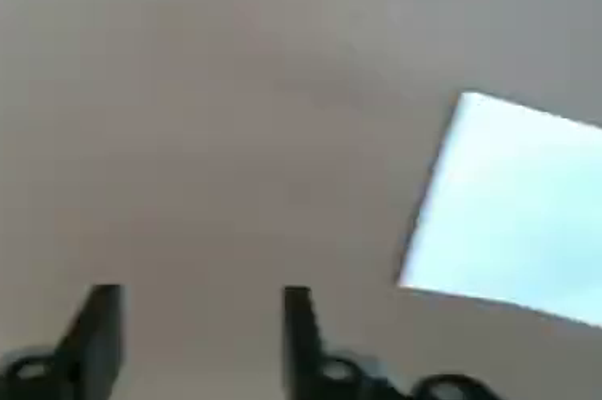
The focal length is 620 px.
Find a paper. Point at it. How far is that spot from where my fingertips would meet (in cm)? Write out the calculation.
Where the fingertips would meet: at (203, 316), depth ≈ 15.6 cm
Paper: at (559, 216), depth ≈ 65.9 cm
Forward = object depth − fingertip depth = 65.9 − 15.6 = 50.3 cm
Right of the fingertips ≈ 35.3 cm
Down from the fingertips ≈ 5.9 cm
Distance = √(forward² + right² + down²) = √(50.3² + 35.3² + 5.9²) = 61.7 cm
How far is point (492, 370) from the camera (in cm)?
68.9
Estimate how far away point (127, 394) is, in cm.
61.9
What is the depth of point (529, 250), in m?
0.66
